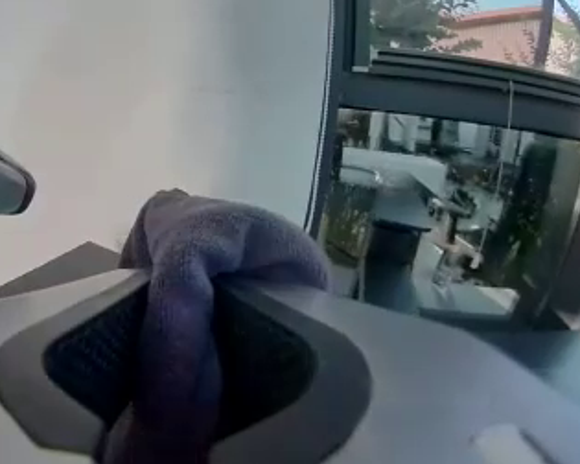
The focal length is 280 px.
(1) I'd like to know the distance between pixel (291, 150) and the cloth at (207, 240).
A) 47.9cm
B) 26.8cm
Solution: B) 26.8cm
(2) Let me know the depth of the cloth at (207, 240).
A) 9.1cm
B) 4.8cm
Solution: A) 9.1cm
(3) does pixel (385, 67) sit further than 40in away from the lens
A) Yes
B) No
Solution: B) No
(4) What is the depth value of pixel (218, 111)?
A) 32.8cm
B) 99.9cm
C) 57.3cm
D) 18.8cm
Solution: A) 32.8cm
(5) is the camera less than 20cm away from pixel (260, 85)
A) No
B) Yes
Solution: A) No
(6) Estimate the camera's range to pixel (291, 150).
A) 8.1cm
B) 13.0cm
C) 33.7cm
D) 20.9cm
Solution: C) 33.7cm
